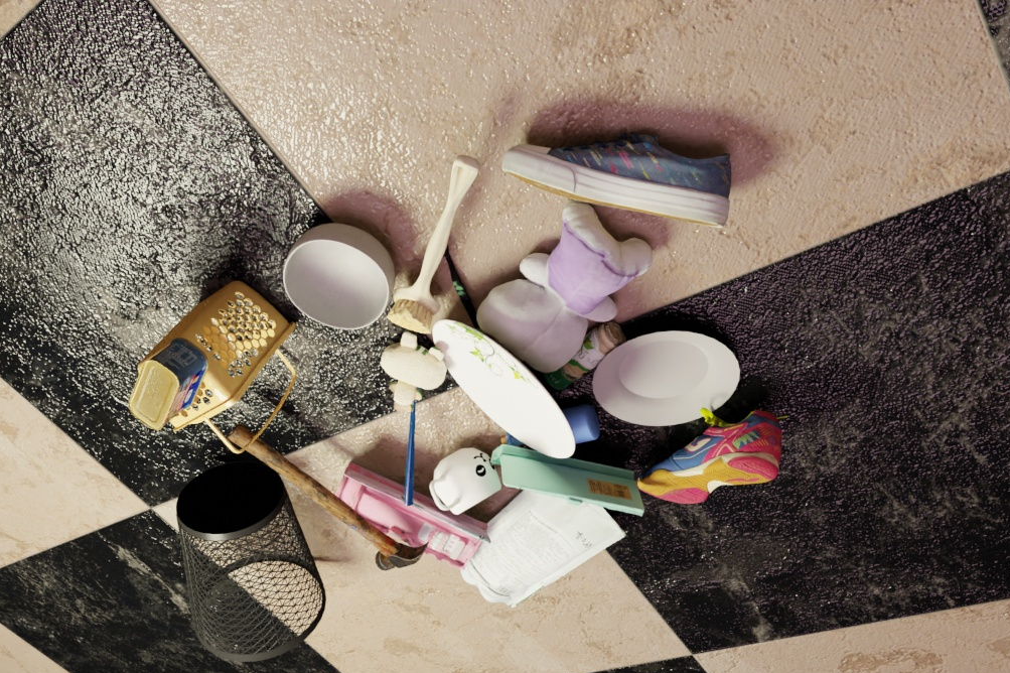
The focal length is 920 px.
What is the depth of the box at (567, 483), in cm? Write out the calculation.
Opposite edges: (491, 461), (640, 493)
Real span parallel to the image plane ≈ 20.1 cm
Apparent span = √((640 − 491)² + (493 − 461)²) = 152 px
Distance = focal length × real span ÷ apparent span = 920 × 20.1 ÷ 152 = 121.7 cm
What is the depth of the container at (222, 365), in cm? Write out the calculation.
Opposite edges: (136, 376), (295, 375)
Real span parallel to the image plane ≈ 20.4 cm
Apparent span = √((295 − 136)² + (376 − 375)²) = 159 px
Distance = focal length × real span ÷ apparent span = 920 × 20.4 ÷ 159 = 118.0 cm
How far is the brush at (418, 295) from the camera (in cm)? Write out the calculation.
Opposite edges: (478, 162), (403, 328)
Real span parallel to the image plane ≈ 20.5 cm
Apparent span = √((478 − 403)² + (328 − 162)²) = 182 px
Distance = focal length × real span ÷ apparent span = 920 × 20.5 ÷ 182 = 103.6 cm
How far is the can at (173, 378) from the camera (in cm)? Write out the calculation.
Opposite edges: (130, 410), (204, 354)
Real span parallel to the image plane ≈ 10.8 cm
Apparent span = √((204 − 130)² + (410 − 354)²) = 93 px
Distance = focal length × real span ÷ apparent span = 920 × 10.8 ÷ 93 = 106.8 cm
